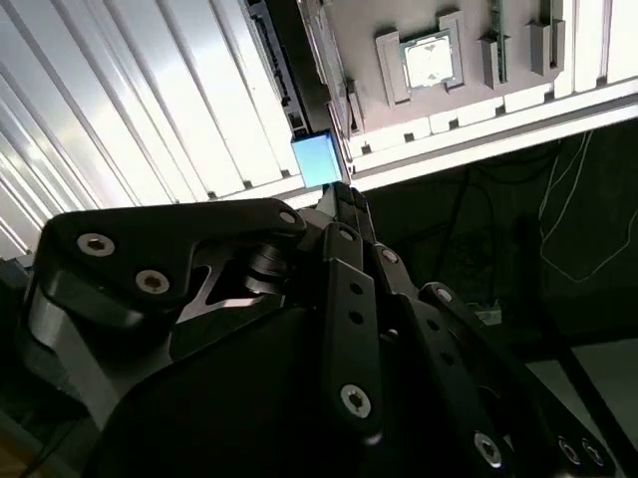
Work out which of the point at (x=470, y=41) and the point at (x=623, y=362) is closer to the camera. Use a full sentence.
The point at (x=470, y=41) and the point at (x=623, y=362) differ in depth, and the closer of them is the point at (x=470, y=41).
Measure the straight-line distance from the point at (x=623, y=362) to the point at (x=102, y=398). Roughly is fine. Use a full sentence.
Measured in 3D, the distance from the point at (x=623, y=362) to the point at (x=102, y=398) is 2057 millimeters.
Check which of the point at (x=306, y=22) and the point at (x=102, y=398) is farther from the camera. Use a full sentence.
Checking the point at (x=306, y=22) against the point at (x=102, y=398), the farther from the camera turns out to be the point at (x=306, y=22).
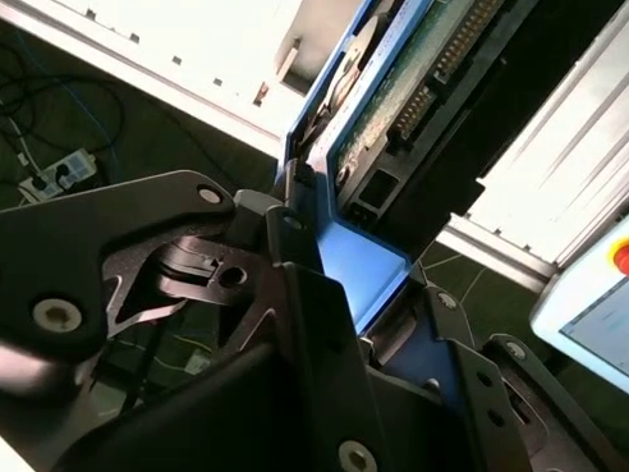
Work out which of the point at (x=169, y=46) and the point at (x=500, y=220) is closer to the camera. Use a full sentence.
The point at (x=169, y=46) and the point at (x=500, y=220) differ in depth, and the closer of them is the point at (x=169, y=46).
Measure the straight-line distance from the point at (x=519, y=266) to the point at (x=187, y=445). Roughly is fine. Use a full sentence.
Measured in 3D, the distance from the point at (x=519, y=266) to the point at (x=187, y=445) is 547 millimeters.
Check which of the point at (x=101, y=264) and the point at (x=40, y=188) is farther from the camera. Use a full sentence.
Checking the point at (x=101, y=264) against the point at (x=40, y=188), the farther from the camera turns out to be the point at (x=40, y=188).
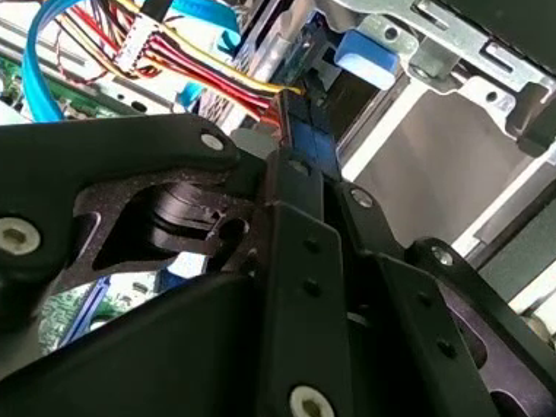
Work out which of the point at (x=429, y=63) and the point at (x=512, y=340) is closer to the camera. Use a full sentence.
The point at (x=429, y=63) and the point at (x=512, y=340) differ in depth, and the closer of them is the point at (x=512, y=340).
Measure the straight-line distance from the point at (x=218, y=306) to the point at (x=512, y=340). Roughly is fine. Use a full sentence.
Measured in 3D, the distance from the point at (x=218, y=306) to the point at (x=512, y=340) is 57 millimeters.
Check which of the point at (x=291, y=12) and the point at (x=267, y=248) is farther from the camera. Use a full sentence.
Checking the point at (x=291, y=12) against the point at (x=267, y=248), the farther from the camera turns out to be the point at (x=291, y=12).
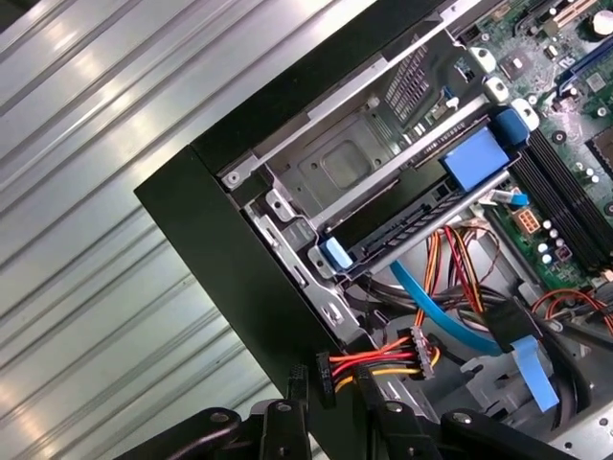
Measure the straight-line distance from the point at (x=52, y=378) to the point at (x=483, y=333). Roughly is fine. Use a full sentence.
Measured in 3D, the distance from the point at (x=52, y=378) to the point at (x=483, y=333) is 406 millimeters.
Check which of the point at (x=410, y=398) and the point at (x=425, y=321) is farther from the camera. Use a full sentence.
Checking the point at (x=410, y=398) against the point at (x=425, y=321), the farther from the camera turns out to be the point at (x=425, y=321).
